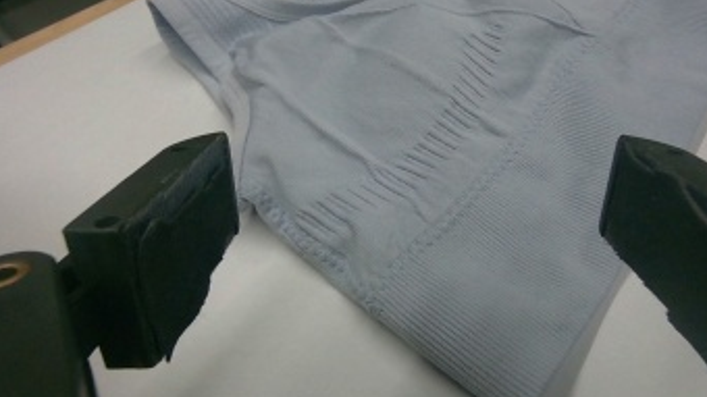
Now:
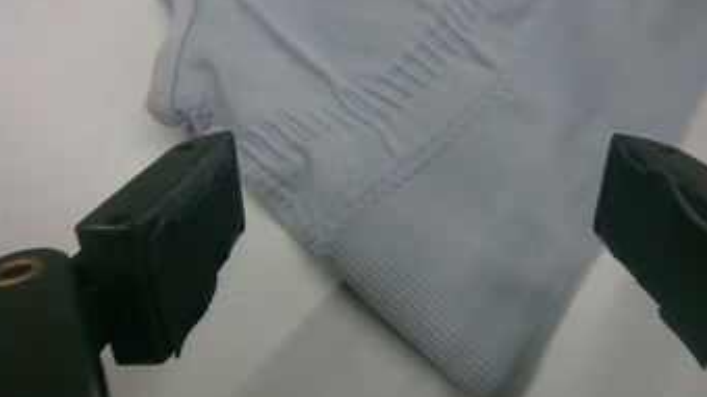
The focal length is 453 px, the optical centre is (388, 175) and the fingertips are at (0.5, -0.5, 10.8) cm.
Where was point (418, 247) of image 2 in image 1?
[452, 295]
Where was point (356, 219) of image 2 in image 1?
[397, 275]
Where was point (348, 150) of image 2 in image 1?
[385, 218]
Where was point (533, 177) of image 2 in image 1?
[548, 225]
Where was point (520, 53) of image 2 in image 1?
[526, 119]
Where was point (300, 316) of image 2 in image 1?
[356, 364]
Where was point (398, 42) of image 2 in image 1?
[419, 123]
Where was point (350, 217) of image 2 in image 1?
[392, 274]
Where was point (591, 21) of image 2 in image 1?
[586, 85]
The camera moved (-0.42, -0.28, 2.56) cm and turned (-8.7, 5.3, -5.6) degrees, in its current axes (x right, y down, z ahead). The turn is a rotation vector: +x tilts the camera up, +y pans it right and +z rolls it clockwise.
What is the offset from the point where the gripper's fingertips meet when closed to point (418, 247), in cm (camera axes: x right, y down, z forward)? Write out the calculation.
In image 1: (452, 295)
Lens distortion: small
With the camera's turn undone = (452, 295) rotated by (8.7, -5.3, 5.6) degrees = (400, 227)
Shift in y = 227 - 247 = -20 px
Pixels from centre = 227 - 175 = 52 px
Depth = (focal length · move down - pixels from centre · move ahead) / shift = (453 · (-0.28) - 52 · 2.56) / (-20) = (-126.84 - 133.12) / (-20) = -259.96 / (-20) = 13.0 cm
Right of the camera = (x - centre x) · depth / focal length = (418 - 388) · 13.0 / 453 = 0.9 cm
Down from the camera = (y - centre y) · depth / focal length = (247 - 175) · 13.0 / 453 = 2.1 cm
Offset = (right, down, depth) - fingertips = (0.9, 2.1, 13.0) - (0.5, -0.5, 10.8) = (0.4, 2.6, 2.2) cm
If I closed now, would that point be between the fingertips? no
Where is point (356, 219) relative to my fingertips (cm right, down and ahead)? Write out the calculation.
In image 1: (397, 275)
Lens distortion: small
With the camera's turn undone = (397, 275) rotated by (8.7, -5.3, 5.6) degrees = (349, 203)
Shift in y = 203 - 219 = -16 px
Pixels from centre = 203 - 175 = 28 px
Depth = (focal length · move down - pixels from centre · move ahead) / shift = (453 · (-0.28) - 28 · 2.56) / (-16) = (-126.84 - 71.68) / (-16) = -198.52 / (-16) = 12.4 cm
Right of the camera = (x - centre x) · depth / focal length = (356 - 388) · 12.4 / 453 = -0.9 cm
Down from the camera = (y - centre y) · depth / focal length = (219 - 175) · 12.4 / 453 = 1.2 cm
Offset = (right, down, depth) - fingertips = (-0.9, 1.2, 12.4) - (0.5, -0.5, 10.8) = (-1.4, 1.7, 1.6) cm
If I closed now, would that point be between the fingertips? no
